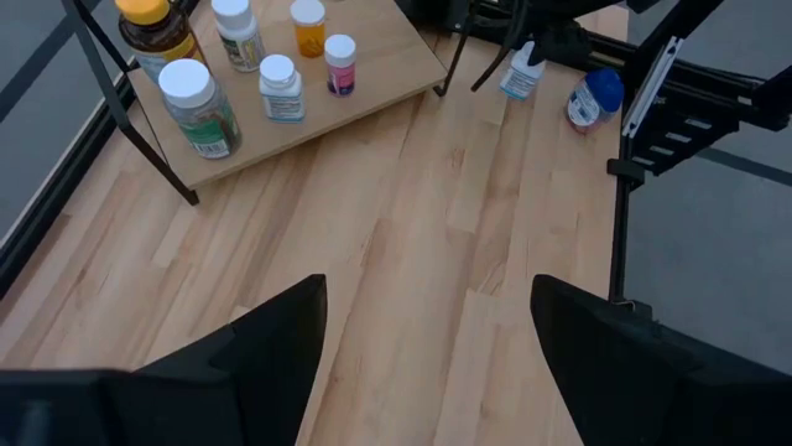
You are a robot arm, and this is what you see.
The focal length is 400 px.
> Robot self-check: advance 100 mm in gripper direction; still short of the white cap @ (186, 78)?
Yes
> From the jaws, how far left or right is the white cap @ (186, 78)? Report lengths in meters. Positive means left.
0.228
